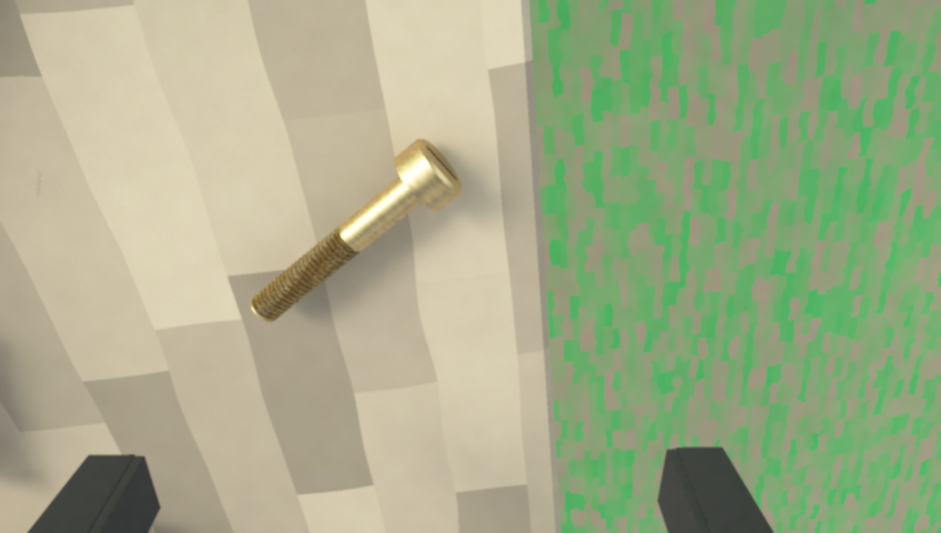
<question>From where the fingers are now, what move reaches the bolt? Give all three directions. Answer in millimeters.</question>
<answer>left by 6 millimeters, up by 33 millimeters, forward by 48 millimeters</answer>
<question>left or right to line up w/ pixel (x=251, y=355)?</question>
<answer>left</answer>
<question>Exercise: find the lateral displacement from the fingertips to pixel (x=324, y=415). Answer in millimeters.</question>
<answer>left by 29 millimeters</answer>
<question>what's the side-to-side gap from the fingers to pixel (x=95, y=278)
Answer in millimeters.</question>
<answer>left by 80 millimeters</answer>
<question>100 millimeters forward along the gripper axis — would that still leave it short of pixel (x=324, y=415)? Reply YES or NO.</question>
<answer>NO</answer>
